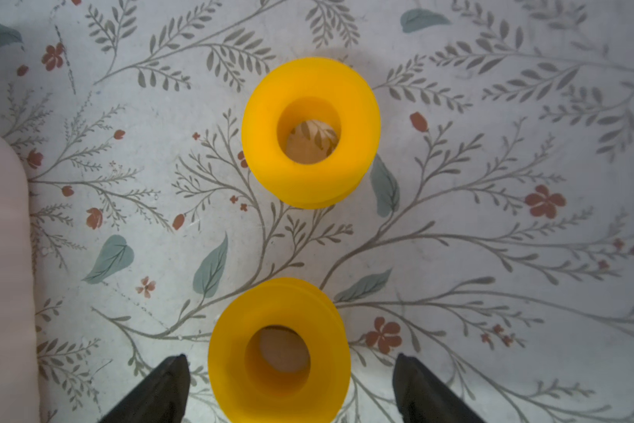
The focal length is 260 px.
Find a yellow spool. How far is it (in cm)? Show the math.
Location: (312, 89)
Edge pixels: (267, 189), (355, 71)
Span in pixels = √((355 − 267)² + (189 − 71)²) = 147 px
Real span ≈ 5.8 cm
Distance from the camera = focal length × real span ÷ span in pixels = 260 × 5.8 ÷ 147 = 10.3 cm
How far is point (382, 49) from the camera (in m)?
0.131
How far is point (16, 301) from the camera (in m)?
0.135
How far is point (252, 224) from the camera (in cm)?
13.5
